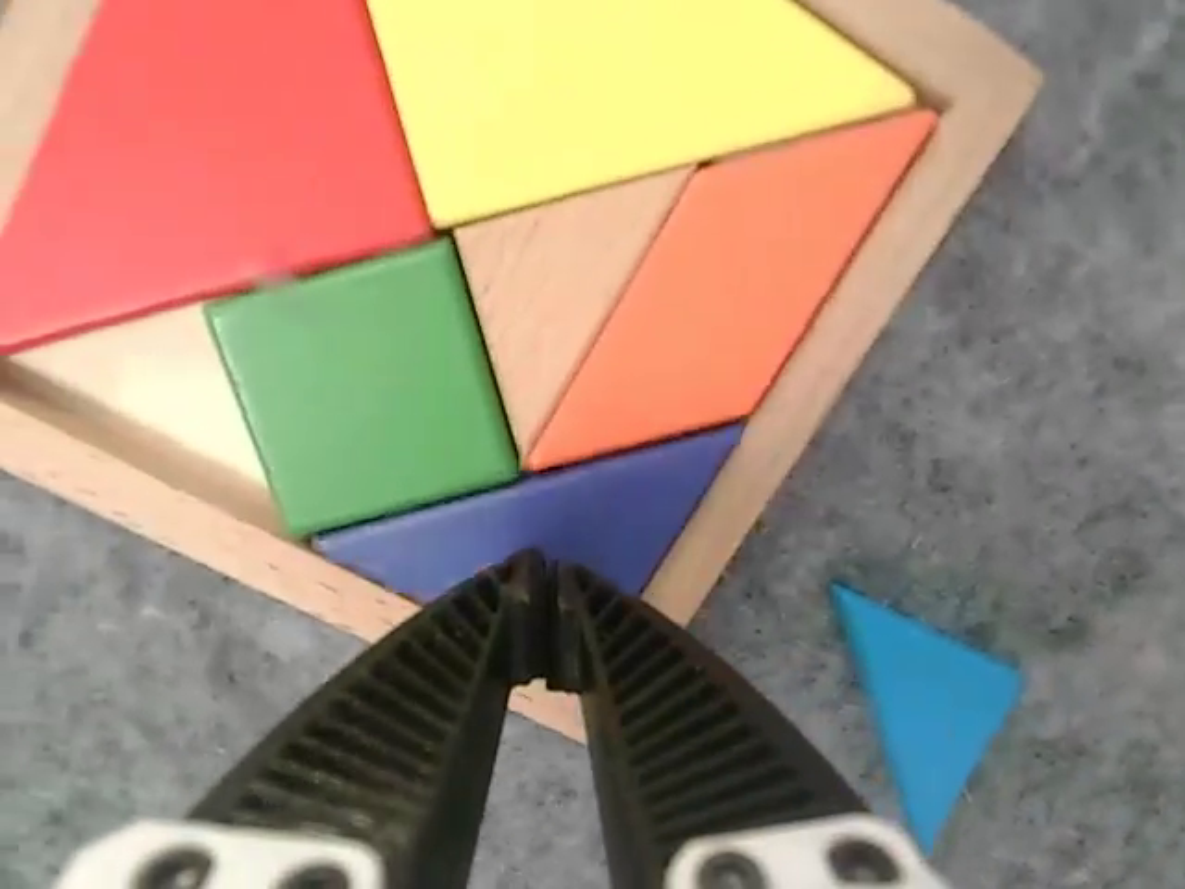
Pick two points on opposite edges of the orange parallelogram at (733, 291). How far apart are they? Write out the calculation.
True span ≈ 2.5 cm
Edge pixels: (653, 242), (801, 334)
Span in pixels = √((801 − 653)² + (334 − 242)²) = 174 px
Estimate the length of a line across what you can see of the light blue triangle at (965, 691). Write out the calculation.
True span ≈ 2.5 cm
Edge pixels: (874, 721), (1019, 674)
Span in pixels = √((1019 − 874)² + (721 − 674)²) = 152 px
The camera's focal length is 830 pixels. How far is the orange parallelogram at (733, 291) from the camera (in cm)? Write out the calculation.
Distance from the camera = focal length × true span ÷ span in pixels = 830 × 2.5 ÷ 174 = 11.9 cm
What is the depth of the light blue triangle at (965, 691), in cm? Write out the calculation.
Distance from the camera = focal length × true span ÷ span in pixels = 830 × 2.5 ÷ 152 = 13.7 cm
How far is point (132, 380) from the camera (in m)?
0.124
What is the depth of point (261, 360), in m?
0.116
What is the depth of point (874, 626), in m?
0.135
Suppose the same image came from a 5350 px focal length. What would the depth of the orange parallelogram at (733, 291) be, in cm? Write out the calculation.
Distance from the camera = focal length × true span ÷ span in pixels = 5350 × 2.5 ÷ 174 = 76.9 cm
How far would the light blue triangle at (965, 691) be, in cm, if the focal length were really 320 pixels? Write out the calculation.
Distance from the camera = focal length × true span ÷ span in pixels = 320 × 2.5 ÷ 152 = 5.3 cm
